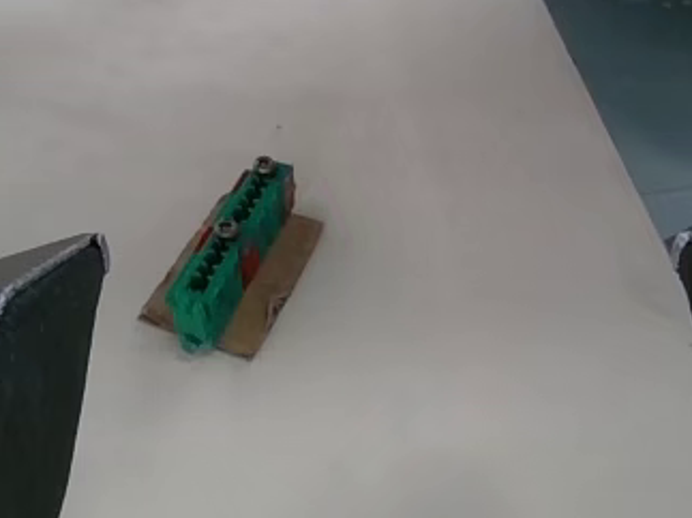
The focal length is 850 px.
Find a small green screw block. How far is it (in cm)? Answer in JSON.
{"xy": [206, 292], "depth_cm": 17.5}
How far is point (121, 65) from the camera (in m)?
0.25
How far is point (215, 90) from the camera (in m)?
0.24
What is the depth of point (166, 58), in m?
0.26
